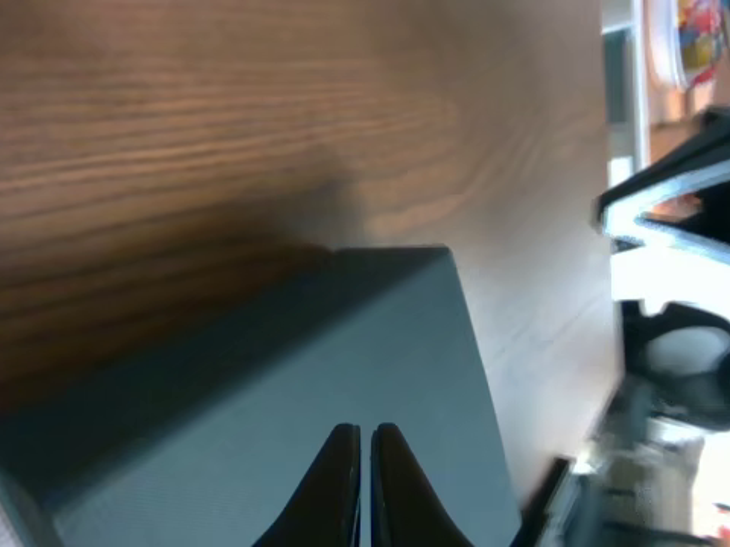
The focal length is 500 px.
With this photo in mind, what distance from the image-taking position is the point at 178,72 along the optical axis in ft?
0.745

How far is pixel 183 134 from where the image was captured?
0.755ft

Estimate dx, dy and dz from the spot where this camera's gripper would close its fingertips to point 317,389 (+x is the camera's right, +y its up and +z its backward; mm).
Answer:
(-16, -9, -88)

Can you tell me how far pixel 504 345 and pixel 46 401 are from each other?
1.402 feet

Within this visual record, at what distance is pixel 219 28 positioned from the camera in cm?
24.4

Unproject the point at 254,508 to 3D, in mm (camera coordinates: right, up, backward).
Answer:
(-36, -77, -161)

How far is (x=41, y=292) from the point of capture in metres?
0.187

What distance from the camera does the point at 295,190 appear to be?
28.6 centimetres

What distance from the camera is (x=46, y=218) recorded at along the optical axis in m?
0.187

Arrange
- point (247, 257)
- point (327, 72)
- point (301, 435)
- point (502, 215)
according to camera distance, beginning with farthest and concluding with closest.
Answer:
point (502, 215) > point (327, 72) > point (247, 257) > point (301, 435)

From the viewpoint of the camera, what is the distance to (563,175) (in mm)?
649

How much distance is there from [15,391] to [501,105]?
0.464 m

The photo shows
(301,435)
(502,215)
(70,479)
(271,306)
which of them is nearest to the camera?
(70,479)

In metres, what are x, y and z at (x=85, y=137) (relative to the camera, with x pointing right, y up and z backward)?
(-0.112, 0.055, -0.197)

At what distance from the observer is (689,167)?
214 mm

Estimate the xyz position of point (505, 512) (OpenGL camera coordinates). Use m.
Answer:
(0.088, -0.151, -0.309)

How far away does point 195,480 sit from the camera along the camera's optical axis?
0.145m

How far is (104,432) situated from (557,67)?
0.651 m

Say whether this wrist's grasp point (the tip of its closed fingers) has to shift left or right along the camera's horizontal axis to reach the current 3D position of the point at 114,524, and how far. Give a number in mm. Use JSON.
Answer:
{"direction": "left", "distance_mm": 64}

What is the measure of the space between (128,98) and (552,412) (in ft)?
2.001

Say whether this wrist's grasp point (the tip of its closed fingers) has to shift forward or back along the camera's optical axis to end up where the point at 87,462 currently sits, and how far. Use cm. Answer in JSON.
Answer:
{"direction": "forward", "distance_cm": 3.4}

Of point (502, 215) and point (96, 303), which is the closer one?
point (96, 303)

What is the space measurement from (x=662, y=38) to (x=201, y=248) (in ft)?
3.838

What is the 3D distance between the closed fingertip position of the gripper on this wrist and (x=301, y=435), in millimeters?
89

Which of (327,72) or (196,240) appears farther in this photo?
(327,72)

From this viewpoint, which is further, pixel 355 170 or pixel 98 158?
pixel 355 170

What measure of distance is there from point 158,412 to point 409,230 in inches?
10.23
